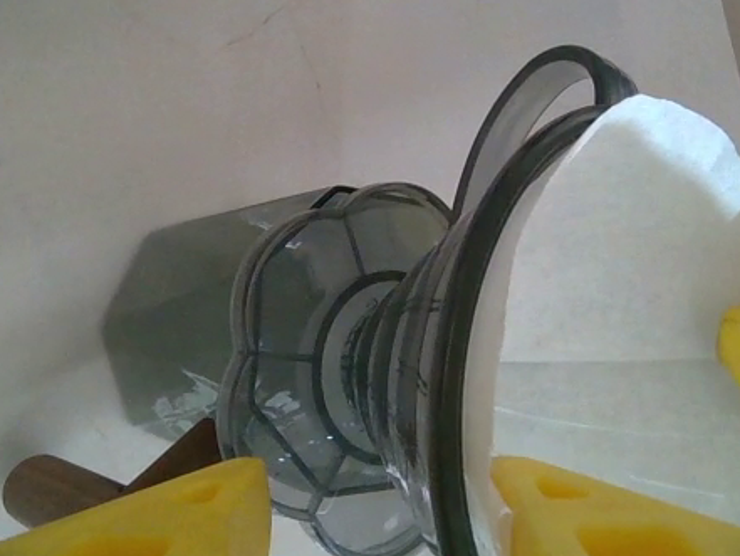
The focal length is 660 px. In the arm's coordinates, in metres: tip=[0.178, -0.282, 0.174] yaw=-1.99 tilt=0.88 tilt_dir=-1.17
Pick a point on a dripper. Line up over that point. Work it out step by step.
Dripper: at (333, 363)
Where the gripper would land: (68, 411)
Gap right in the picture ≈ 0.033 m
Gap up in the picture ≈ 0.016 m
Picture right, in the arm's axes = (cos(yaw), sin(yaw)) = (cos(-1.99), sin(-1.99)) = (-0.407, -0.913)
Picture up, in the arm's axes = (-sin(yaw), cos(yaw)) = (0.913, -0.407)
Move = gap right × picture right + gap up × picture up = 0.033 × (-0.407, -0.913) + 0.016 × (0.913, -0.407) = (0.001, -0.037) m
Target = tip + move = (0.178, -0.282) + (0.001, -0.037) = (0.179, -0.319) m
Length of the move = √(0.001² + (-0.037)²) = 0.037 m
Lined up already (within 0.02 m)? 0.037 ≥ 0.02, so no
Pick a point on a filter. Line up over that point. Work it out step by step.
Filter: at (618, 262)
Where the gripper would land: (68, 411)
Gap right in the picture ≈ 0.066 m
Gap up in the picture ≈ 0.037 m
Picture right, in the arm's axes = (cos(yaw), sin(yaw)) = (cos(-1.99), sin(-1.99)) = (-0.407, -0.913)
Picture up, in the arm's axes = (-sin(yaw), cos(yaw)) = (0.913, -0.407)
Move = gap right × picture right + gap up × picture up = 0.066 × (-0.407, -0.913) + 0.037 × (0.913, -0.407) = (0.007, -0.075) m
Target = tip + move = (0.178, -0.282) + (0.007, -0.075) = (0.185, -0.357) m
Length of the move = √(0.007² + (-0.075)²) = 0.075 m
Lined up already (within 0.02 m)? 0.075 ≥ 0.02, so no
